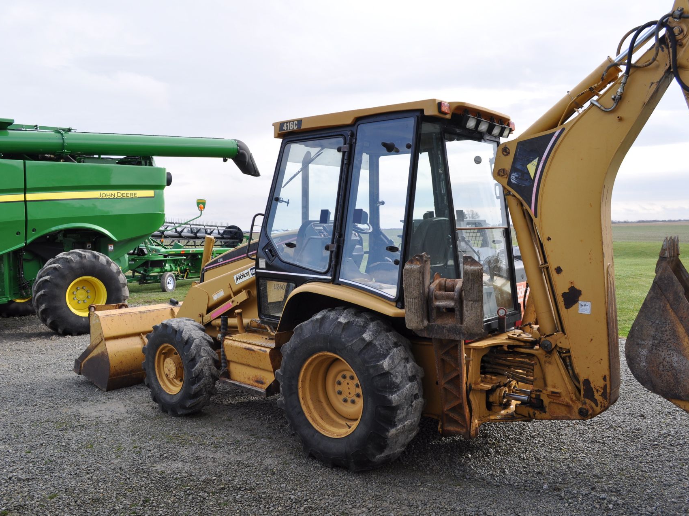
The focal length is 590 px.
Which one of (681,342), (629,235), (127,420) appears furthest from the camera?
(629,235)

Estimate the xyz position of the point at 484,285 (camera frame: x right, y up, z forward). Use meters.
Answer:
(0.98, -0.20, 4.19)

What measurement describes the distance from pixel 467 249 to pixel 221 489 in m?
2.30

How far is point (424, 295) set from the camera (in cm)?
359

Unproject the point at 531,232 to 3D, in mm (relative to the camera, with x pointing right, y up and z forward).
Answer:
(1200, 162, 3843)

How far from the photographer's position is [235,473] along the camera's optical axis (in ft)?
13.3

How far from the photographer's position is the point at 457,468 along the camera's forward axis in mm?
4088

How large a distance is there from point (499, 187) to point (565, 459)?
2042 millimetres

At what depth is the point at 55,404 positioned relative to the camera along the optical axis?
18.6 feet

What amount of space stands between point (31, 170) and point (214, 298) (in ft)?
18.8

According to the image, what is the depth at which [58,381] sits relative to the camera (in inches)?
259

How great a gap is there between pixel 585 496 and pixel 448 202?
80.8 inches

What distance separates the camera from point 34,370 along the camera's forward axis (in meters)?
7.12

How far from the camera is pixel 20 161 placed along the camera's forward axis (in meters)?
9.47

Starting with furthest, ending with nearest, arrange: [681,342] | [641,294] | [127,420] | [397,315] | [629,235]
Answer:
[629,235] → [641,294] → [127,420] → [397,315] → [681,342]

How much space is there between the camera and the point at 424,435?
4.67m

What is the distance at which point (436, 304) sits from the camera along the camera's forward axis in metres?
3.58

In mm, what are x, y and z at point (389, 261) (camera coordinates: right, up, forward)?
(309, -22, 4111)

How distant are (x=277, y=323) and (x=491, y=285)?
183 centimetres

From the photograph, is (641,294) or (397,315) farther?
(641,294)

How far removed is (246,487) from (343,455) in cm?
66

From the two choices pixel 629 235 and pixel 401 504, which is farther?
pixel 629 235

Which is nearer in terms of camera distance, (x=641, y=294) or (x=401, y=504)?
(x=401, y=504)
